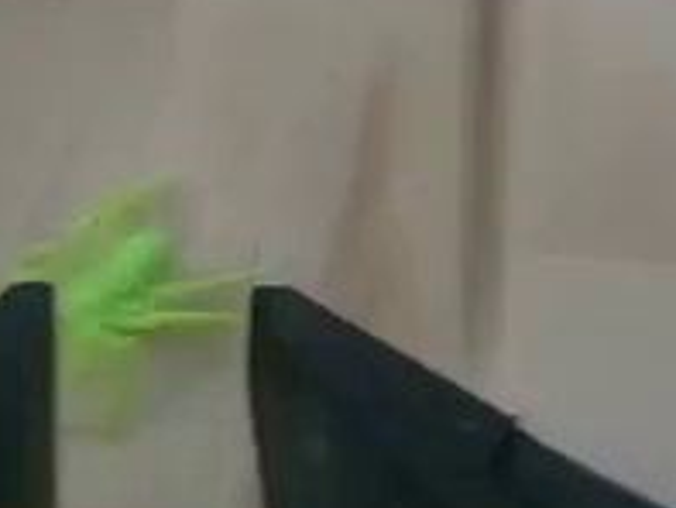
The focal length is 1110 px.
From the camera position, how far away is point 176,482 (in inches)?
4.93

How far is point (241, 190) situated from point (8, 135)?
0.112ft

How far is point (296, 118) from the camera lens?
146 mm

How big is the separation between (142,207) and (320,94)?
0.03 metres

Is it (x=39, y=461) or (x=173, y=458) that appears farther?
(x=173, y=458)

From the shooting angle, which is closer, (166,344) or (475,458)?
(475,458)

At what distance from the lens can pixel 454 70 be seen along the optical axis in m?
0.15

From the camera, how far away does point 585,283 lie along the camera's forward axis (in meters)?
0.13

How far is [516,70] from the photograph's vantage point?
148 millimetres

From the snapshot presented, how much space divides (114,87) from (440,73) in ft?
0.14

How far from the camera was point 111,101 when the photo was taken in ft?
0.49

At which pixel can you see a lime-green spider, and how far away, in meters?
[125, 283], 0.136 meters

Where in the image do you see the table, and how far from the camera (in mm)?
(663,29), 149 mm

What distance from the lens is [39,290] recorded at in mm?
102

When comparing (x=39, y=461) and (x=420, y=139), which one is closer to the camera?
(x=39, y=461)

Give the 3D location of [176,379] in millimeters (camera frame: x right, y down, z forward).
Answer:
(-19, 15, 131)

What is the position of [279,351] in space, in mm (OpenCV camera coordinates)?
(-5, 8, 95)

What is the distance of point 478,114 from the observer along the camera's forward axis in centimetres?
14.5
